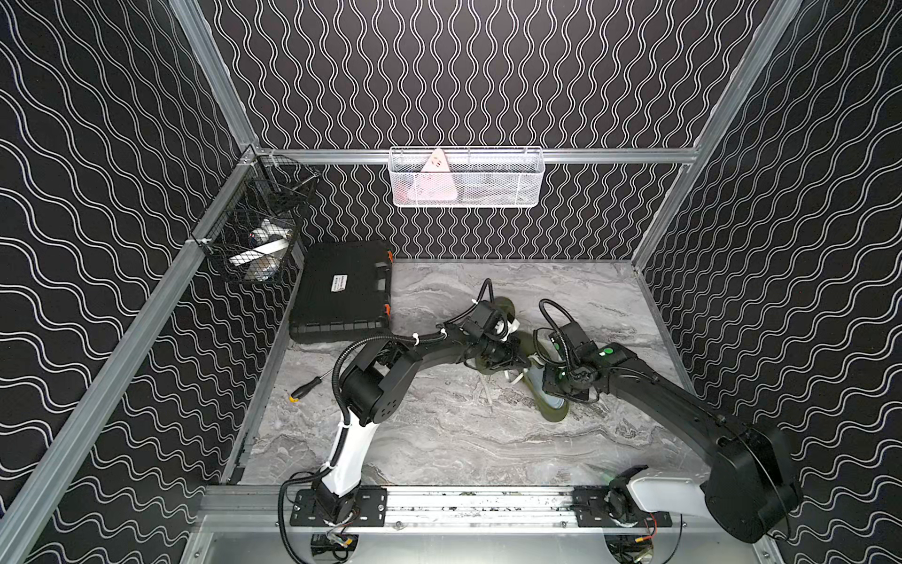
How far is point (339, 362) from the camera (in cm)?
51.9
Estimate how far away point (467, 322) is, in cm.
80.2
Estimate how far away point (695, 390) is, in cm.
98.4
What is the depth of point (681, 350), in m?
1.04
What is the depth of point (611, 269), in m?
1.22
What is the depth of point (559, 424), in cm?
87.2
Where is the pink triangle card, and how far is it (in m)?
(432, 184), 0.884 m
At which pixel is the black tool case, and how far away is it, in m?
(345, 291), 1.059 m
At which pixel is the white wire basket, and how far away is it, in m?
(412, 186), 0.897 m
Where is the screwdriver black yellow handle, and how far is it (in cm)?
(294, 398), 90.3 cm
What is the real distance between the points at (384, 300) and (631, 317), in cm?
75.9
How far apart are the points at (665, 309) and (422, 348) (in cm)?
90.4
